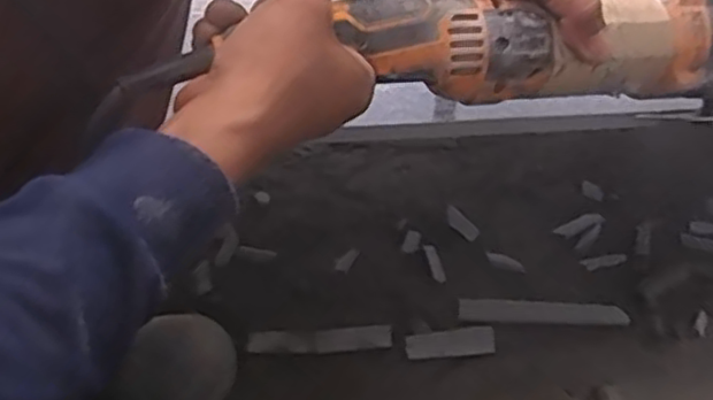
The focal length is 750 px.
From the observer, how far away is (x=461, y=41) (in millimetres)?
428

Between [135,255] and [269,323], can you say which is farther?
[269,323]

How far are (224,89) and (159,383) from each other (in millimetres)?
322

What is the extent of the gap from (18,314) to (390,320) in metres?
0.433

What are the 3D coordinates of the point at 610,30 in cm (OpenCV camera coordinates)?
(15.1, -10.1, 44.8)

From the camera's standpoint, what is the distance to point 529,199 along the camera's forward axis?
2.518 feet

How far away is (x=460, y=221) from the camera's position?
0.745m

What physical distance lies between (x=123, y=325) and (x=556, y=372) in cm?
43.8

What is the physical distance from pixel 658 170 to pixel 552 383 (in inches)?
10.86

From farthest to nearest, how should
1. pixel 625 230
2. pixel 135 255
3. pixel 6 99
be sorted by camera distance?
pixel 625 230, pixel 6 99, pixel 135 255

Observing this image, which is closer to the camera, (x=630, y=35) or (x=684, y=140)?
(x=630, y=35)

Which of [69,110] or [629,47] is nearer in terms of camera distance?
[69,110]

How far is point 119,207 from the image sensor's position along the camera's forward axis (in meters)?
0.299

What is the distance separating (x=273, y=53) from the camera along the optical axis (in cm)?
36.1

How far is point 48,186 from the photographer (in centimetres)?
30.4

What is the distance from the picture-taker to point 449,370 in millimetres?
636

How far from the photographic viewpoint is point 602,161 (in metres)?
0.788

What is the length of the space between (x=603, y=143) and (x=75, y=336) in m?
0.648

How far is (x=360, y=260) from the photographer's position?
0.712 m

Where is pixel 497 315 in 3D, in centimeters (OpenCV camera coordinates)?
(12.6, 10.3, 67.1)

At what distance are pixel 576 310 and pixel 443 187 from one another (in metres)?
0.185

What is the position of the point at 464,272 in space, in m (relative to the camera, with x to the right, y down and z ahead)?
(0.101, 0.068, 0.704)

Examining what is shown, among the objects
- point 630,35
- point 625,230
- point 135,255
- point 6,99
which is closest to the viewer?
point 135,255
